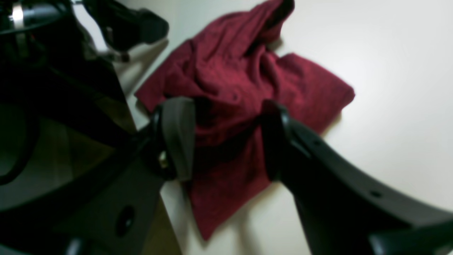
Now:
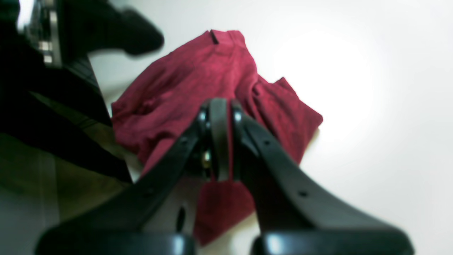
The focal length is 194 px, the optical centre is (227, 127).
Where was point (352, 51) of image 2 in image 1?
[406, 55]
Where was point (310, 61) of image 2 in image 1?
[355, 62]
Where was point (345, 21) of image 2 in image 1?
[401, 16]
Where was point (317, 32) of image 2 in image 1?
[367, 28]
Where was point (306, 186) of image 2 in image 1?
on the gripper
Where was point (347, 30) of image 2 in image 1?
[402, 29]
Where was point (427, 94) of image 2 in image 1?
out of view
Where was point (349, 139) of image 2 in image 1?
[394, 159]
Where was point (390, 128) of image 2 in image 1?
[444, 152]
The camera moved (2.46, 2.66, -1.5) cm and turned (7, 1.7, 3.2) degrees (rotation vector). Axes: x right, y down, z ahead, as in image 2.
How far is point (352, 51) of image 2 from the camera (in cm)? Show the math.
In image 1: (406, 55)
Lens distortion: small
With the camera's turn undone = (406, 55) rotated by (-7, -1.7, -3.2) degrees = (386, 73)
Shift in x = 386 − 352 = 34 px
Pixels from centre = 386 − 227 = 159 px
Depth = (focal length × move right − pixels from centre × move ahead) ÷ shift = (194 × 2.46 − 159 × (-1.5)) ÷ 34 = (477.24 − (-238.5)) ÷ 34 = 715.74 ÷ 34 = 21.1 cm
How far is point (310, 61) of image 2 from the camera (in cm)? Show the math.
In image 1: (355, 62)
Lens distortion: small
With the camera's turn undone = (355, 62) rotated by (-7, -1.7, -3.2) degrees = (340, 82)
Shift in x = 340 − 310 = 30 px
Pixels from centre = 340 − 227 = 113 px
Depth = (focal length × move right − pixels from centre × move ahead) ÷ shift = (194 × 2.46 − 113 × (-1.5)) ÷ 30 = (477.24 − (-169.5)) ÷ 30 = 646.74 ÷ 30 = 21.6 cm
